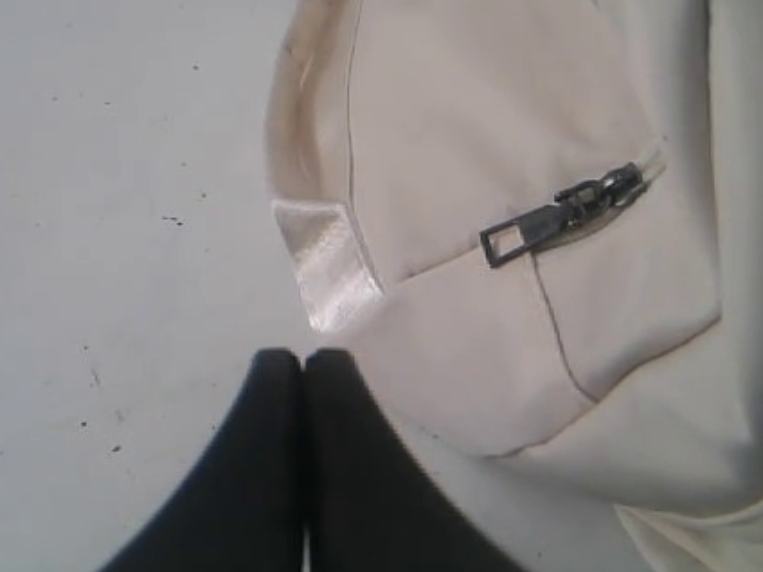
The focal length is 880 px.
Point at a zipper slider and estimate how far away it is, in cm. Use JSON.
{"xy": [589, 200], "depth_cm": 19.6}
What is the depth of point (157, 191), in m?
0.305
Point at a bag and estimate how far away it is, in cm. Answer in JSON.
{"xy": [569, 110], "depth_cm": 21.5}
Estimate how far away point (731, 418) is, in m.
0.150
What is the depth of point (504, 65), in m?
0.237
